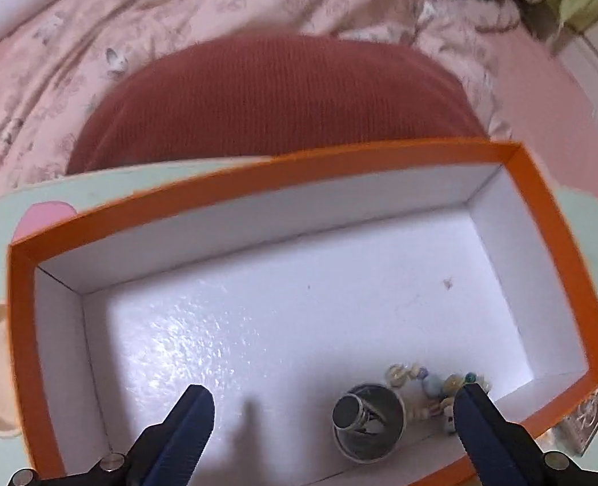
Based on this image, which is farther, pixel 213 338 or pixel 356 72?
pixel 356 72

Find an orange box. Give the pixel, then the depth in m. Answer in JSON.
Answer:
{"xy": [550, 215], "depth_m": 0.141}

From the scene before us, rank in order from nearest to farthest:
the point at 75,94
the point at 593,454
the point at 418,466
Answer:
the point at 418,466, the point at 593,454, the point at 75,94

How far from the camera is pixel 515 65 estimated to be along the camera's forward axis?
594 millimetres

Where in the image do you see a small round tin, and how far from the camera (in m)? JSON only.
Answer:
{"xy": [369, 423], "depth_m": 0.138}

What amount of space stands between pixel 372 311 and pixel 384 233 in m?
0.045

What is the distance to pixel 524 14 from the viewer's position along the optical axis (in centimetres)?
70.5

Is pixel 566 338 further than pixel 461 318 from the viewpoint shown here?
No

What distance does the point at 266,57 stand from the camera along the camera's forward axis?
22.6 centimetres

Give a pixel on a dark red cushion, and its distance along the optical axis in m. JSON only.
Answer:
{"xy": [272, 100], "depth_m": 0.218}

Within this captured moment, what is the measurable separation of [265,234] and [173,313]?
0.060 m

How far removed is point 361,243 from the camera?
18.8cm

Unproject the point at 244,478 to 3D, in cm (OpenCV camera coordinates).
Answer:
(-2.8, 10.8, 13.5)

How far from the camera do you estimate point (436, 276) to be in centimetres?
18.4

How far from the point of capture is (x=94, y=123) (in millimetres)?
220

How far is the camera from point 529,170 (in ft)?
0.491

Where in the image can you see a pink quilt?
(49, 95)

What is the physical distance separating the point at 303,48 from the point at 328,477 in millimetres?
274

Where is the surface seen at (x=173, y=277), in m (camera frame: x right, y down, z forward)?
(-0.064, 0.016, 0.172)

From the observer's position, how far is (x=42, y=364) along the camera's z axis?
104 millimetres

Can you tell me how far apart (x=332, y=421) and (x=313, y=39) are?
26.2 cm
